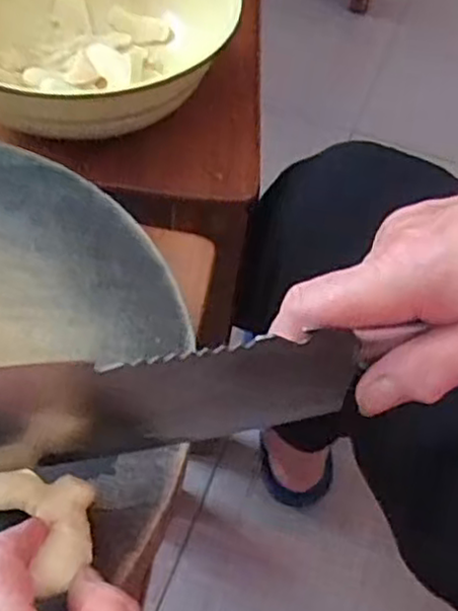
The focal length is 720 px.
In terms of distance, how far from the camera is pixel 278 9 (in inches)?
58.44

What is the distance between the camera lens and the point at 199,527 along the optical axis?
0.803m

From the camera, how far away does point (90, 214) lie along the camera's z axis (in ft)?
1.417

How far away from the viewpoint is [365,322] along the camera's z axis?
0.851 ft

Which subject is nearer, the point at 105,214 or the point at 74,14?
the point at 105,214

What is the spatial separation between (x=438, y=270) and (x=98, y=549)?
191mm

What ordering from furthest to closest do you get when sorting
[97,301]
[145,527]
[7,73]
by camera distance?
[7,73], [97,301], [145,527]

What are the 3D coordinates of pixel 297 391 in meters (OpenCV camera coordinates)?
(0.029, 0.038, 0.312)

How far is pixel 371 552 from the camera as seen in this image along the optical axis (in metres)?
0.823

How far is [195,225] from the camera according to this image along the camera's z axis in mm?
528

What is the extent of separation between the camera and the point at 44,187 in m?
0.441

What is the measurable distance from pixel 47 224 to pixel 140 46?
24.8 cm

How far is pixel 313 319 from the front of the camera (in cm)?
26.2

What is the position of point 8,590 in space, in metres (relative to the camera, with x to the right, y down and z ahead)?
(-0.074, 0.096, 0.235)

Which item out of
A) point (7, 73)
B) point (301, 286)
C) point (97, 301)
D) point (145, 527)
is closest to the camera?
point (301, 286)

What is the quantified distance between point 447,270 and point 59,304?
22.5 centimetres

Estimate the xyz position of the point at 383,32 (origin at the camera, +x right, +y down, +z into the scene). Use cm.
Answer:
(32.7, -58.0, 156.2)

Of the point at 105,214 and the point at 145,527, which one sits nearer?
the point at 145,527

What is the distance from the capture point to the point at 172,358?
25.9cm

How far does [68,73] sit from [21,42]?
0.067 m

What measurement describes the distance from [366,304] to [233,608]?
1.995ft

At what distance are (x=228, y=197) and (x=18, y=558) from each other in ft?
1.056
